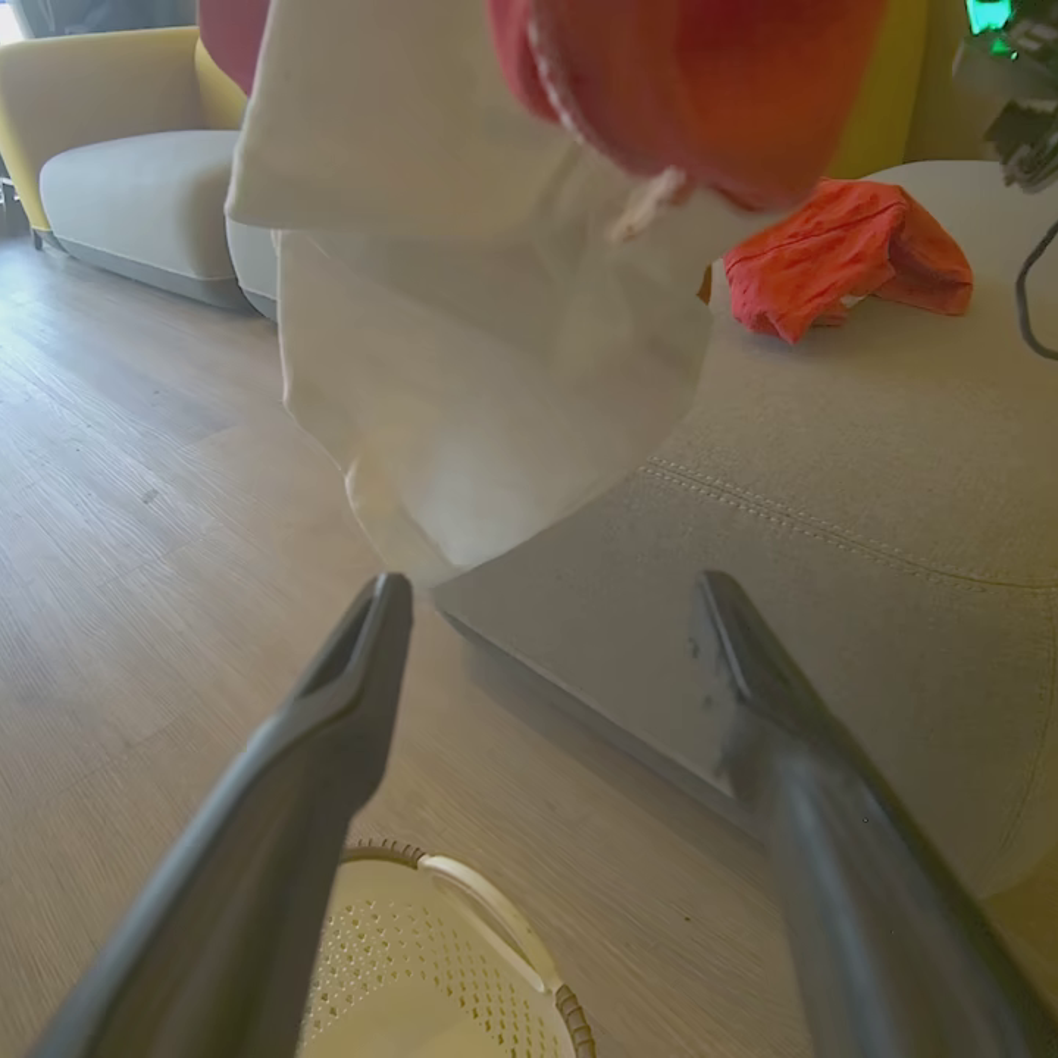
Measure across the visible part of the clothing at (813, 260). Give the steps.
Physical size: about 17.0 cm
Opposite edges: (727, 274), (952, 238)
Apparent size = sqrt((952 - 727)^2 + (274 - 238)^2) = 228 px
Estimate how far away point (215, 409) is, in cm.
134.1
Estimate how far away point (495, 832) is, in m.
0.620
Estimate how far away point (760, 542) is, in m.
0.412
